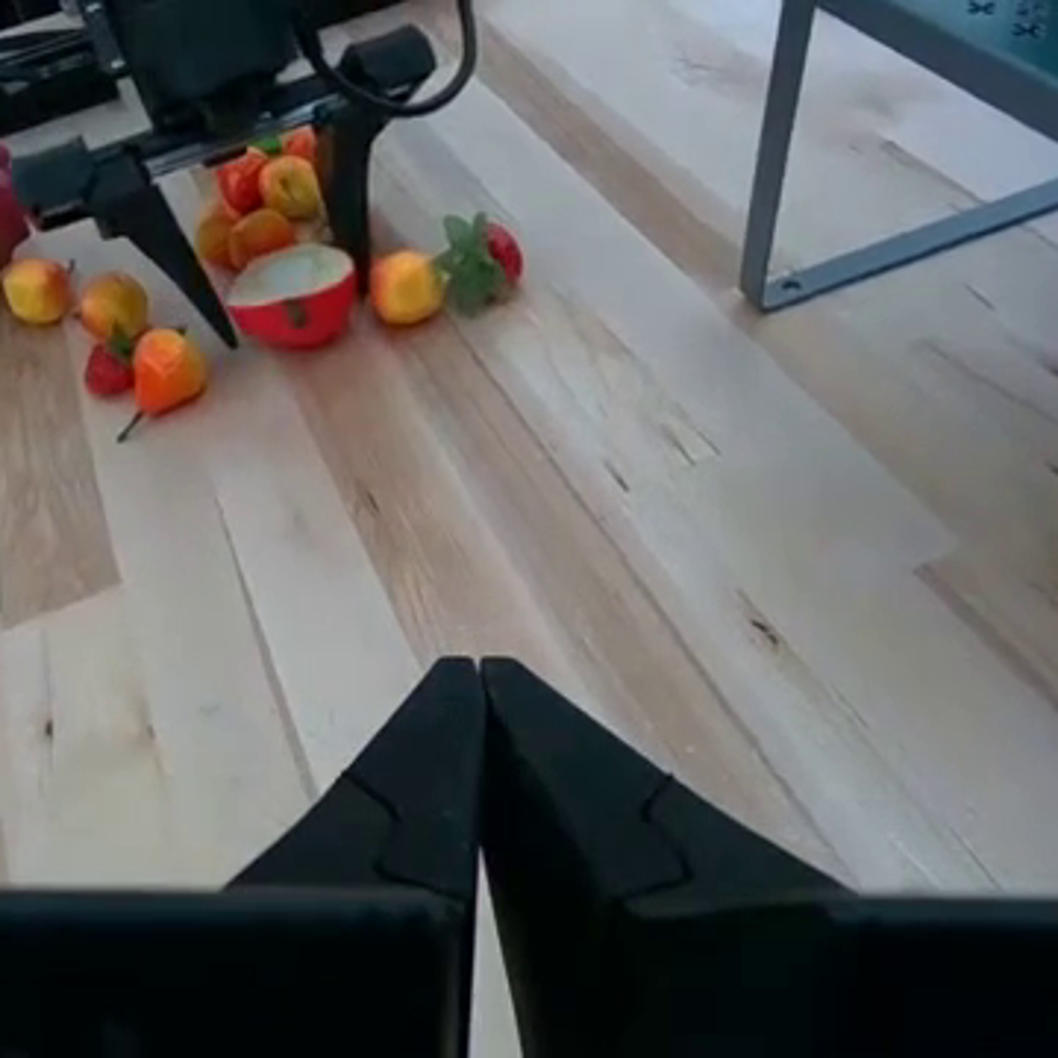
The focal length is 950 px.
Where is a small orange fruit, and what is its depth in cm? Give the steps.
Position in the image: (404, 277)
Endpoints: (407, 251), (407, 324)
Apparent size = 324 - 251 = 73 px
Physical size: about 3.1 cm
Distance = focal length * physical size / apparent size = 950 * 3.1 / 73 = 40.3 cm
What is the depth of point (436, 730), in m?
0.081
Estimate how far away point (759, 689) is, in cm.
28.2
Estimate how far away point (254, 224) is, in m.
0.447
